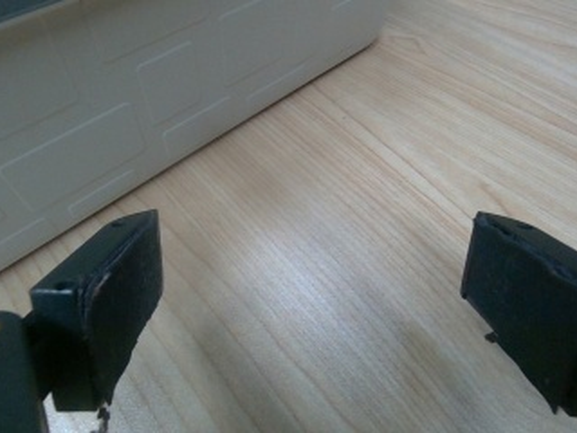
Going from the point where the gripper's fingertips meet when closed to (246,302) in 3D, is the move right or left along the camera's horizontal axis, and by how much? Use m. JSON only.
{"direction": "left", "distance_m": 0.018}

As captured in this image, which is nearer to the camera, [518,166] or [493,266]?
[493,266]

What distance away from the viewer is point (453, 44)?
0.681ft

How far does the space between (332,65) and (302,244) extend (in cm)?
9.7

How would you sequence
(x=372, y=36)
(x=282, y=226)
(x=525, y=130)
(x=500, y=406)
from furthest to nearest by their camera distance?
(x=372, y=36) > (x=525, y=130) > (x=282, y=226) > (x=500, y=406)

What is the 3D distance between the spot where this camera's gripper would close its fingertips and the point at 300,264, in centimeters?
2.0

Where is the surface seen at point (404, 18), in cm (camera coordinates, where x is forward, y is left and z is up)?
(22.1, -6.5, 11.0)

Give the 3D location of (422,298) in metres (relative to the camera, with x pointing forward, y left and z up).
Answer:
(0.124, -0.042, -0.026)

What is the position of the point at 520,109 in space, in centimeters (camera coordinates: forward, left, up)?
(17.8, -10.3, 4.8)

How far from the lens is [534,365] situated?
7.5 centimetres

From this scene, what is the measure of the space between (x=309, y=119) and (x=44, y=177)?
10.4 cm

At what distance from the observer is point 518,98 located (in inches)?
7.20

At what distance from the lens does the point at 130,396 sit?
0.105m

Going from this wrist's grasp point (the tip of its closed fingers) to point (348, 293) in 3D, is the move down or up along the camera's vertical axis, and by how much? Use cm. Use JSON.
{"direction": "down", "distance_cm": 1.8}

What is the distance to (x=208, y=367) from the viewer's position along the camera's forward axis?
0.110 m

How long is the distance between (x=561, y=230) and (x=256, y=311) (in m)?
0.111

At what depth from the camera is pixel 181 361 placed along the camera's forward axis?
111mm

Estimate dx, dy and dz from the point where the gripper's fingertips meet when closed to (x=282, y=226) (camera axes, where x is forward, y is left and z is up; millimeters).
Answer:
(26, 7, 3)

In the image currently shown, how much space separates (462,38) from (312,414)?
0.201m

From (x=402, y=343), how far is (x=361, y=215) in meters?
0.046

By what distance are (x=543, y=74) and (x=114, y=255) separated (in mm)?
213

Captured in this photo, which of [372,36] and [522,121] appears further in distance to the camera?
[372,36]

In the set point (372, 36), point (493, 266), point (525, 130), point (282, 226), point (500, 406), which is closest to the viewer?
point (493, 266)

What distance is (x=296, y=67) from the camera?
0.541 feet

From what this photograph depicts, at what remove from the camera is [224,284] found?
0.410 feet

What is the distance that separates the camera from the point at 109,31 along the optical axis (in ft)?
0.314
